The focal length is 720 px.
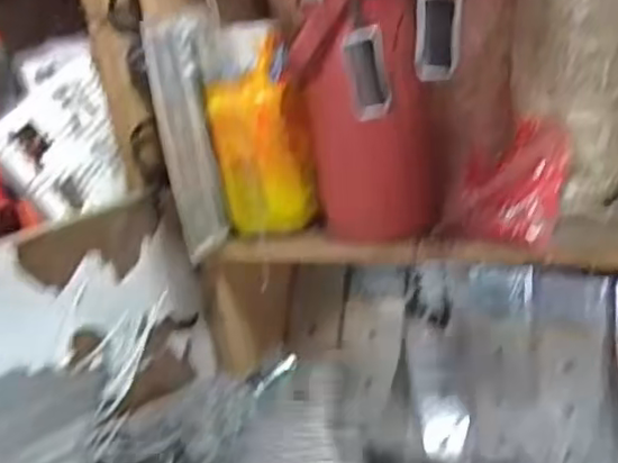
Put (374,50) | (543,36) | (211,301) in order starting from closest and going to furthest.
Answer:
(374,50) → (543,36) → (211,301)

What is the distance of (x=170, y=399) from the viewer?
0.580 m

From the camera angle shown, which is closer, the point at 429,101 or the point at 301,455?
the point at 301,455

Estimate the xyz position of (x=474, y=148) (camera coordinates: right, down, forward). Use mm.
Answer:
(134, -67, 568)

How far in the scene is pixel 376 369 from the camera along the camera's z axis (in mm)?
664

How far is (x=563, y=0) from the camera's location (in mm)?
496

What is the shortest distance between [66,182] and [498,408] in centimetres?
38.7

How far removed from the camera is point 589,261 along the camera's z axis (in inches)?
18.22

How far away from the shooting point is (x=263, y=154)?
0.572m

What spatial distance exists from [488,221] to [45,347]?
1.052 ft

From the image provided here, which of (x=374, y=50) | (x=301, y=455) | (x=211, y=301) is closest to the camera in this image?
(x=301, y=455)

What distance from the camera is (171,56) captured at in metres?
0.554

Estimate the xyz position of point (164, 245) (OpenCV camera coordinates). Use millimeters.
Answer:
(-120, 11, 623)

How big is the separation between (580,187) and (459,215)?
9.9 centimetres

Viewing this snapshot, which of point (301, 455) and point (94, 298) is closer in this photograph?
point (301, 455)

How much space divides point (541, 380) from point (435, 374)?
0.101 m

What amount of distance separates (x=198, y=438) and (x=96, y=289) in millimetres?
143

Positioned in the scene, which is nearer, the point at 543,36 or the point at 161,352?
the point at 543,36

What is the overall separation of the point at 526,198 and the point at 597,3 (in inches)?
5.80

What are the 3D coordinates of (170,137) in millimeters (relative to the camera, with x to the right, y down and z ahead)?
(-101, -70, 545)

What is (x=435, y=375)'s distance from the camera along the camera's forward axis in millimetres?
625

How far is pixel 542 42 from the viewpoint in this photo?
52.0cm

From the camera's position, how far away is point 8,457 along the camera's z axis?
430 mm
